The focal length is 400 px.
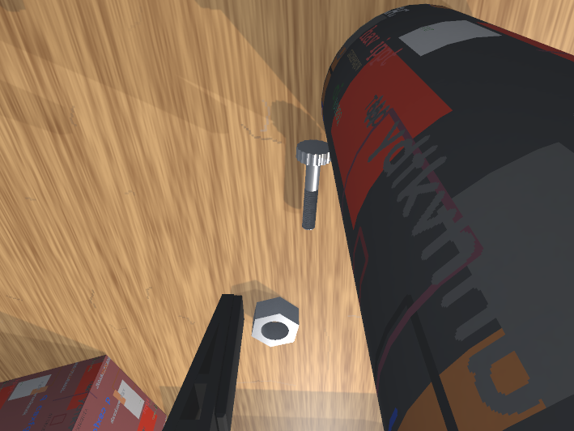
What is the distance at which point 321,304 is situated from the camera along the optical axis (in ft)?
0.592

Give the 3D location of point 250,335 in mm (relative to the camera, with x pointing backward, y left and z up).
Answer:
(-193, 18, -58)

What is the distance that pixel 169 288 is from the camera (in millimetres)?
175

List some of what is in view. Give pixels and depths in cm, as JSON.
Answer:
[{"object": "can", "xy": [460, 219], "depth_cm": 3.9}, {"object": "bolt", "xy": [313, 160], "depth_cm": 12.7}, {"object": "nut", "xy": [275, 330], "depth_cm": 18.3}]

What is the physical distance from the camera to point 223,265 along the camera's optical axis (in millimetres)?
168

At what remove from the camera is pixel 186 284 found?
17.4 cm

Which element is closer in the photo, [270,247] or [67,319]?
[270,247]

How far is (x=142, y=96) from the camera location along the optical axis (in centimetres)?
12.8

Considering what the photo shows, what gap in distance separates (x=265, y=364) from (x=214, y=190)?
10.4 centimetres

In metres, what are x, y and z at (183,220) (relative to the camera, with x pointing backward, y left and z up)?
(-0.155, 0.040, -0.002)

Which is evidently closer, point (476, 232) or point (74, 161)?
point (476, 232)

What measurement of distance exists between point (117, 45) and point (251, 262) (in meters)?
0.092

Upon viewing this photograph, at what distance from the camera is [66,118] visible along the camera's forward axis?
0.132 meters

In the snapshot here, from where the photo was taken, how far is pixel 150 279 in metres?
0.173

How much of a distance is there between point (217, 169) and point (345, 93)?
65 millimetres

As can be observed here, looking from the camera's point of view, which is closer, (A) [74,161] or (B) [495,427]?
(B) [495,427]

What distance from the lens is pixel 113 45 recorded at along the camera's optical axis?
12.0 cm

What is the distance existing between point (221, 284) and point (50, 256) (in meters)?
0.071
